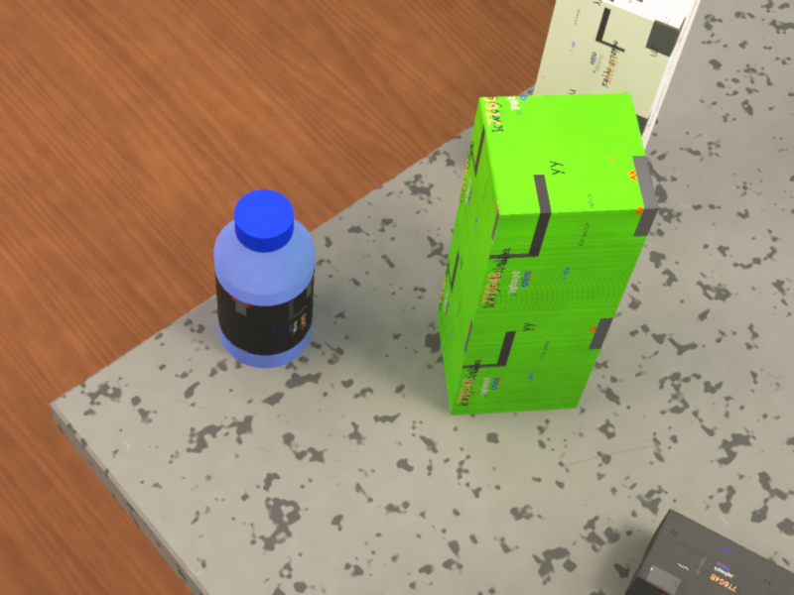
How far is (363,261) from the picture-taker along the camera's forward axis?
81.6 centimetres

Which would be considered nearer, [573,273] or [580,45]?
[573,273]

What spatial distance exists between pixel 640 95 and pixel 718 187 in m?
0.165

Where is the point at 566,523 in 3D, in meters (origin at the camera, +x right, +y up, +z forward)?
(0.091, -0.122, 0.738)

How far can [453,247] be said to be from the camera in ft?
2.393

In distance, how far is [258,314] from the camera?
72.3 cm

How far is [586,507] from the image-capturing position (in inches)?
29.28

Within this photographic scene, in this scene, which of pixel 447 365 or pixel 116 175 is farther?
pixel 116 175

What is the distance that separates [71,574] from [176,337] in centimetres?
69.2

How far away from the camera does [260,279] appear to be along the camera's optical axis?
2.302 feet

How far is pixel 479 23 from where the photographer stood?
1.823 metres

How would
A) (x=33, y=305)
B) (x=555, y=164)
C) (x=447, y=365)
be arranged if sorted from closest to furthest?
(x=555, y=164)
(x=447, y=365)
(x=33, y=305)

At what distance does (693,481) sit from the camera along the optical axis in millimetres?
757

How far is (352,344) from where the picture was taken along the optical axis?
0.786 metres

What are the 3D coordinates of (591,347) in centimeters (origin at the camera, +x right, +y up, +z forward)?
(10.1, -2.6, 71.4)

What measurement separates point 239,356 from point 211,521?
0.318ft

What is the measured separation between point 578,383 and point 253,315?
7.09 inches
